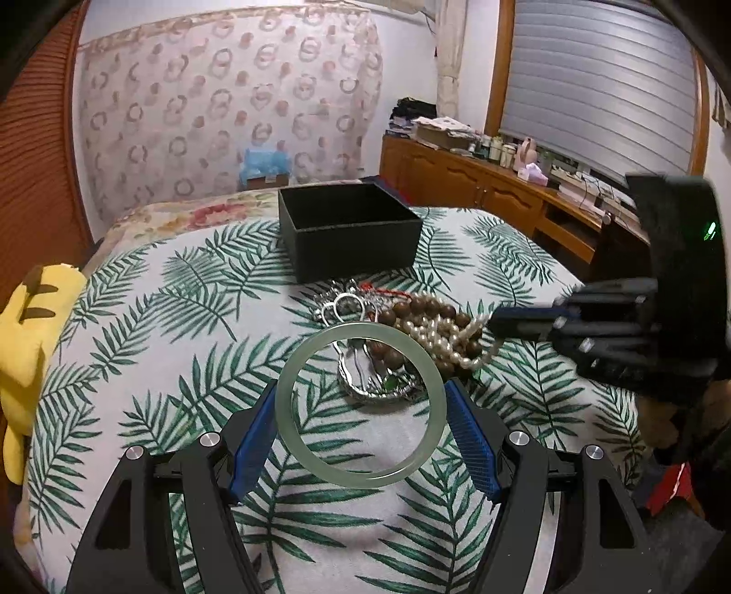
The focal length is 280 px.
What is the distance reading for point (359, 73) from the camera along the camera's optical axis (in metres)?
1.575

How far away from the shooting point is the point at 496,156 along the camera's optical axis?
1510 mm

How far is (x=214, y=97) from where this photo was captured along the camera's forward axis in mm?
1295

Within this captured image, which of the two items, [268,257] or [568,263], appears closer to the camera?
[268,257]

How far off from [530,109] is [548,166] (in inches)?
18.70

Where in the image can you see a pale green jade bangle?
[292, 365]

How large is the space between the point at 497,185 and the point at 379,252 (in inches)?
54.04

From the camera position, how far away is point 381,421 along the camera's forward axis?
0.551ft

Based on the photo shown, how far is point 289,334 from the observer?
0.215 meters

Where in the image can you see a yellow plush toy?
(27, 347)

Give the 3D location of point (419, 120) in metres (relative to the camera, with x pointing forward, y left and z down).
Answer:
(1.588, -0.376, -1.306)

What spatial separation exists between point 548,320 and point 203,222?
1.212 m

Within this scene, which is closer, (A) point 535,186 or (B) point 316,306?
(B) point 316,306

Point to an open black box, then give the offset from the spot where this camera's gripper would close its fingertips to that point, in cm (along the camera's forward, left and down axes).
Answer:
(349, 228), offset (10.9, 1.4, -10.7)

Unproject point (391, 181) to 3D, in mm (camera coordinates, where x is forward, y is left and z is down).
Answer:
(2133, -220, -1064)

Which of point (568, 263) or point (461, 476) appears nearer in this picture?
point (461, 476)

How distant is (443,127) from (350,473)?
6.150 ft

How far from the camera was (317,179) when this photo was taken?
2.036m

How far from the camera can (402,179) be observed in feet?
6.595

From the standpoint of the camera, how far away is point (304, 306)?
0.789ft

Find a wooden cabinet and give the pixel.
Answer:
(480, 182)
